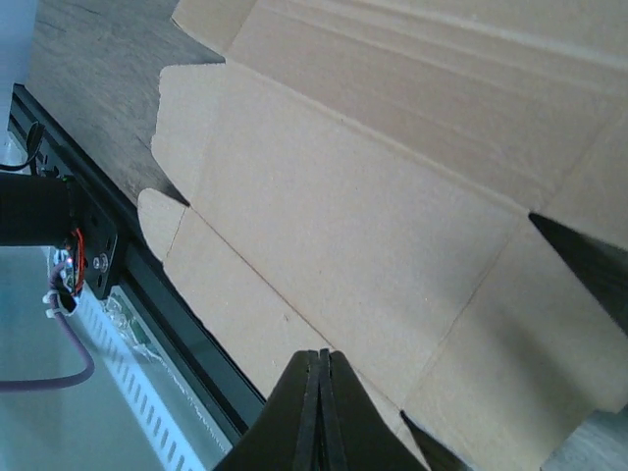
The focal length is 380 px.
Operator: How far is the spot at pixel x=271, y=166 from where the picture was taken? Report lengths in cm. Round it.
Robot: Approximately 20 cm.
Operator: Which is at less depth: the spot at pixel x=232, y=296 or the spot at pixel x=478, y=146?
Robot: The spot at pixel x=478, y=146 is closer to the camera.
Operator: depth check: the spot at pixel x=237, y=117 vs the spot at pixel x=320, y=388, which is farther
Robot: My answer is the spot at pixel x=237, y=117.
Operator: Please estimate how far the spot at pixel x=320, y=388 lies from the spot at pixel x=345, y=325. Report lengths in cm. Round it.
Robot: I'd say 10 cm.
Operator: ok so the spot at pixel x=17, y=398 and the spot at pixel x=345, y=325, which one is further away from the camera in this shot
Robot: The spot at pixel x=17, y=398 is deeper.
